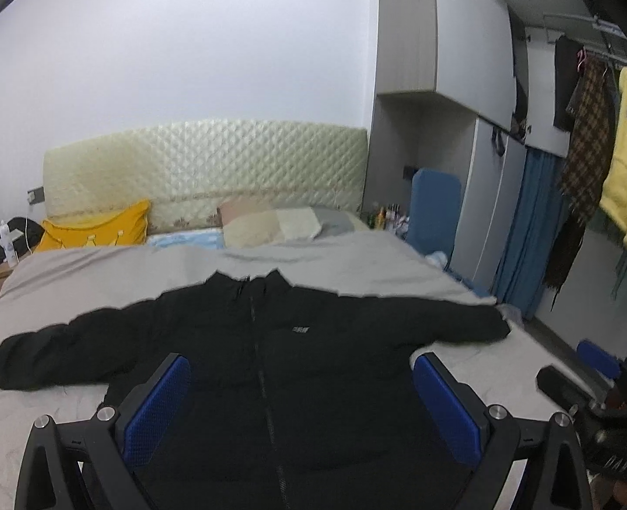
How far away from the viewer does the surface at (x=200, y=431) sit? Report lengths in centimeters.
About 31.8 cm from the camera.
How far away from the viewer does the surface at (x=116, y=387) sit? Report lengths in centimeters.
About 36.4 cm from the camera.
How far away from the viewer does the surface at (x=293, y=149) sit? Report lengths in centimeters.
About 134.0 cm from the camera.
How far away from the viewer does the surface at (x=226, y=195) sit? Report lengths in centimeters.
About 130.5 cm from the camera.
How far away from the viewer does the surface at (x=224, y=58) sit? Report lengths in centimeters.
About 109.3 cm from the camera.
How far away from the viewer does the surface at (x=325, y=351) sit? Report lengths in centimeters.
About 51.5 cm from the camera.
